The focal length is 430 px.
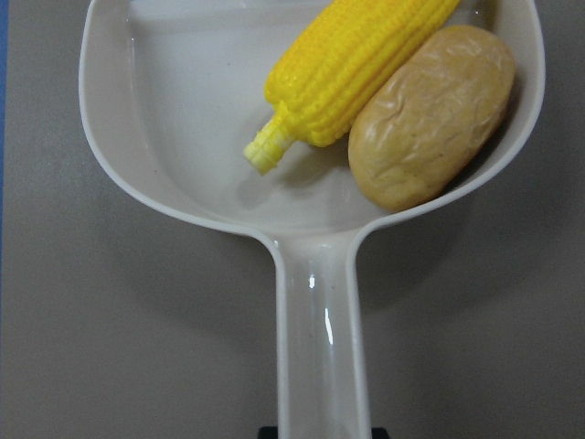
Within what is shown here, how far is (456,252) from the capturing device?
0.225 m

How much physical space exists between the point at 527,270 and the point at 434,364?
0.227 ft

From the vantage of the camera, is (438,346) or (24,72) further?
(24,72)

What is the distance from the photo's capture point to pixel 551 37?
247 millimetres

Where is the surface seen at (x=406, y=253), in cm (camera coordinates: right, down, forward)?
(6.0, 1.7, 22.7)

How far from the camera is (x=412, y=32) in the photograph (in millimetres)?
199

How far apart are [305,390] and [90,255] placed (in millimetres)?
155

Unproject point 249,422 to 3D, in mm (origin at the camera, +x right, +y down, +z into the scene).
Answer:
(-22, 102, 216)

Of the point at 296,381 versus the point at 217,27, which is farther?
the point at 217,27

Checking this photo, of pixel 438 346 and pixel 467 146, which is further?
pixel 438 346

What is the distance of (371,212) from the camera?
0.707 feet

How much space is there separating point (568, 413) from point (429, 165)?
5.60 inches

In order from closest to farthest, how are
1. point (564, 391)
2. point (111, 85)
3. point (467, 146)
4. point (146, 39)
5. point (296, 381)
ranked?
point (296, 381), point (467, 146), point (564, 391), point (111, 85), point (146, 39)

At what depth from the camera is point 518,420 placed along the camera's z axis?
0.207 meters

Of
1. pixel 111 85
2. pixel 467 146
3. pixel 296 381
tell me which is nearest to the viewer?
pixel 296 381

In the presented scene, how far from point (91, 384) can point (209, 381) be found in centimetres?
6.4

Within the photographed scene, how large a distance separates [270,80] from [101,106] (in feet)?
0.292

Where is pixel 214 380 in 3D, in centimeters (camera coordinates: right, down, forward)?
(-4.1, 8.3, 22.1)

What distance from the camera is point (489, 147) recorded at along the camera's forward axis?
0.646 ft

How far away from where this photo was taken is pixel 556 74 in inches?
9.51

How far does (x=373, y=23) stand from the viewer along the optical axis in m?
0.195

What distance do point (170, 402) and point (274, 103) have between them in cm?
16.2

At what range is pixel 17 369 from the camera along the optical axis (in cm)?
23.1
